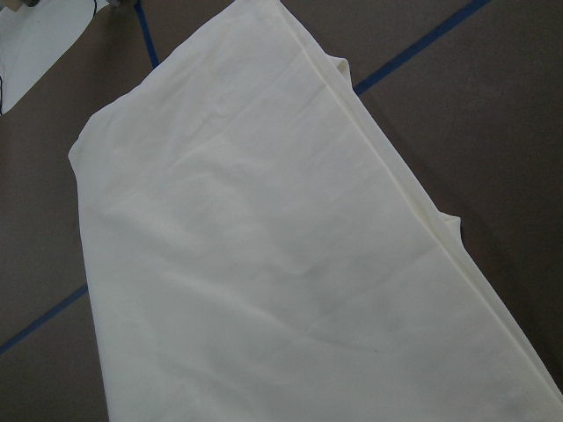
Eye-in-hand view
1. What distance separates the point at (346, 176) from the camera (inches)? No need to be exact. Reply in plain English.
The depth of the point at (346, 176) is 12 in.
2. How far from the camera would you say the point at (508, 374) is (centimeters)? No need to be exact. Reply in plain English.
The distance from the camera to the point at (508, 374) is 22 cm.
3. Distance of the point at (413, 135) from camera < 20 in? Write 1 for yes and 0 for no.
1
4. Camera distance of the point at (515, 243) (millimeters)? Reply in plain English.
The distance between the lens and the point at (515, 243) is 242 mm.
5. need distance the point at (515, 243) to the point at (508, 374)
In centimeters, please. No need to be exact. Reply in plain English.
The point at (515, 243) and the point at (508, 374) are 7 cm apart.
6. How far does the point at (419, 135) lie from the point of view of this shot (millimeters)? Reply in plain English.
From the lens, the point at (419, 135) is about 294 mm away.
